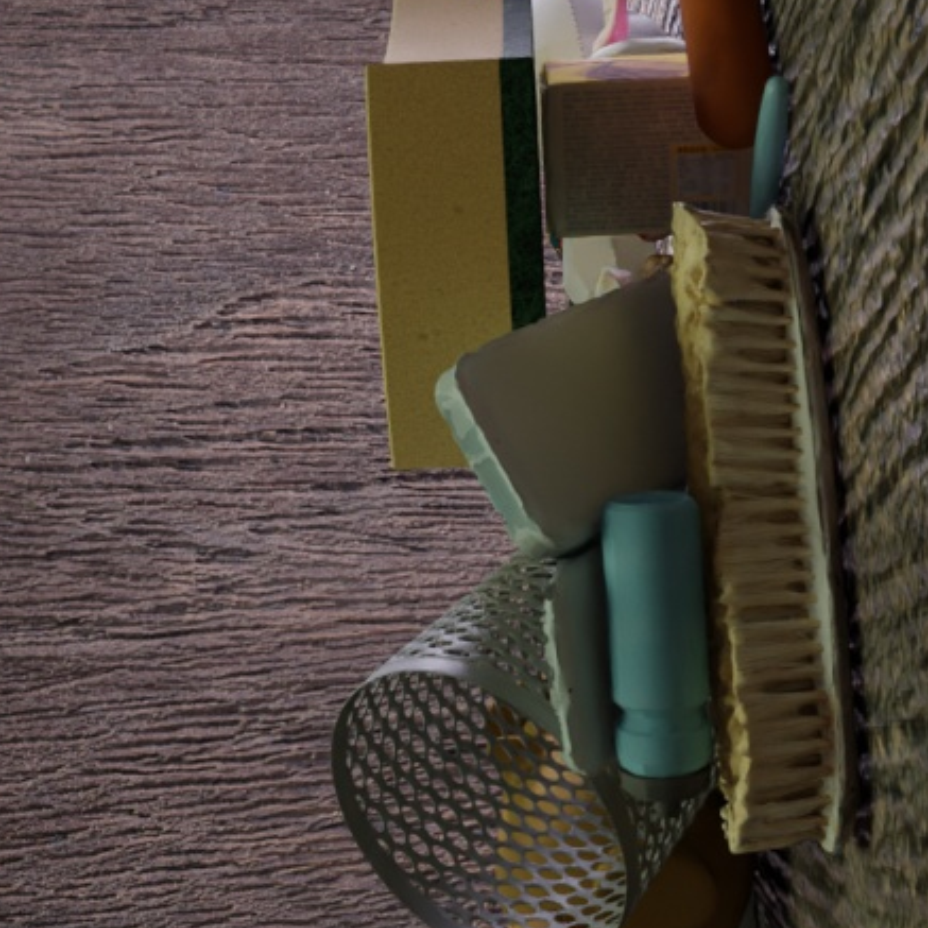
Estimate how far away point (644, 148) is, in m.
0.97
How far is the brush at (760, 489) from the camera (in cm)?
81.2
